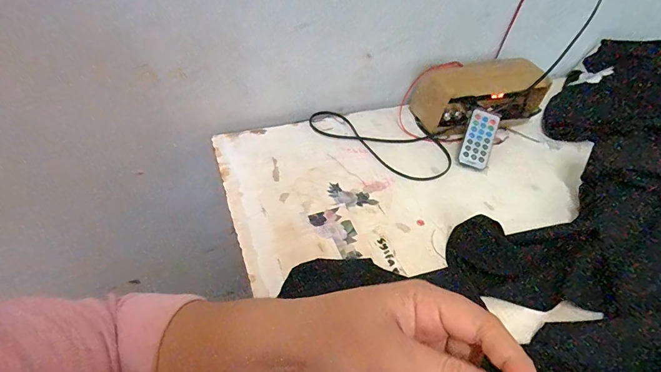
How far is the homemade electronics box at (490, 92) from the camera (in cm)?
54.8
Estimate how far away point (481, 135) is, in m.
0.52
